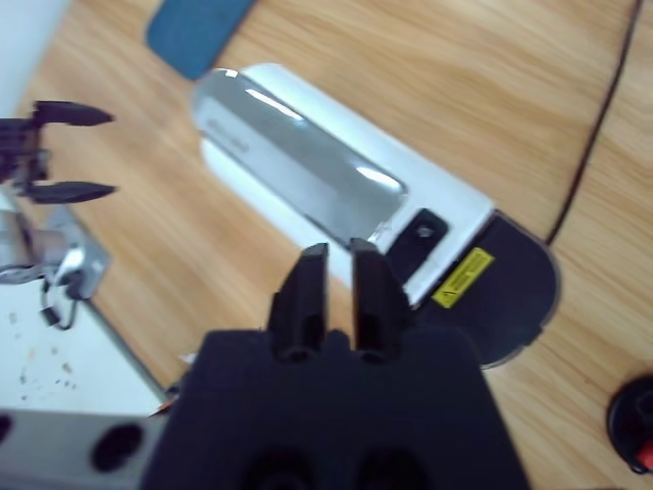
am i right that the spot at (467,258) is further from camera than the spot at (370,63)
A) Yes
B) No
B
Report the depth value at the machine at (306,164).
A) 32.2 cm
B) 10.7 cm
C) 55.9 cm
D) 18.6 cm
D
The spot at (509,206) vs the spot at (354,55), which is nearer the lens?
A) the spot at (509,206)
B) the spot at (354,55)
A
Depth comparison between the spot at (104,148) and the spot at (498,399): which is farther?
A) the spot at (104,148)
B) the spot at (498,399)
A
what depth is the spot at (564,302) at
A) 21.7 cm
B) 32.8 cm
C) 14.4 cm
D) 49.5 cm
B
